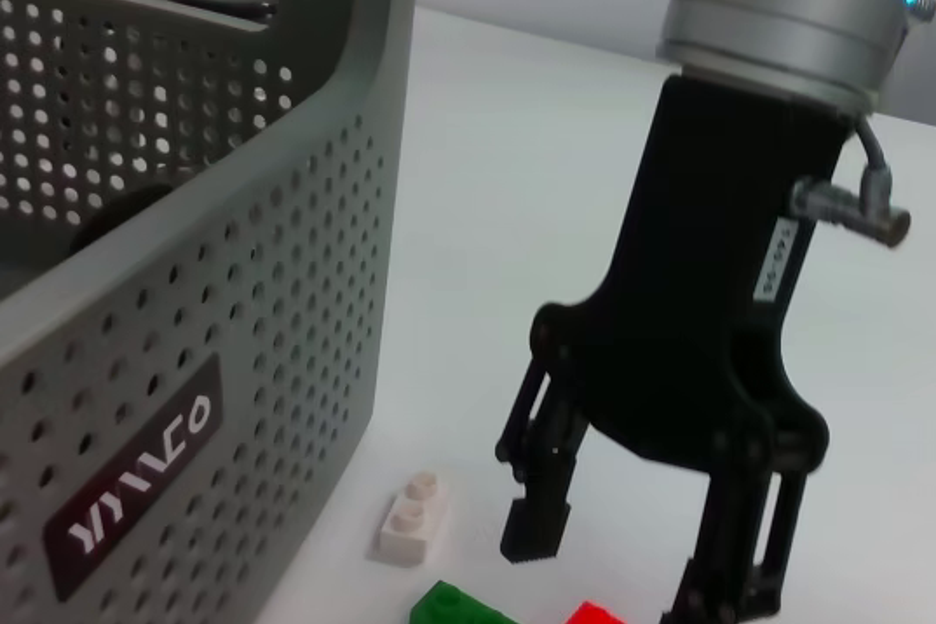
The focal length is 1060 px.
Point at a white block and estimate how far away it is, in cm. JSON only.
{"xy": [405, 541], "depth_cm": 34.0}
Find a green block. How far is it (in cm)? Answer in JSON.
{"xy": [450, 621], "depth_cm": 31.4}
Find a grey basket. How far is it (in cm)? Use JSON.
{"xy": [241, 284], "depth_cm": 23.8}
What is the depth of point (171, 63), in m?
0.379
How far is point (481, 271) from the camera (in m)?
0.504
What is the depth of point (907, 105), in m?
0.810
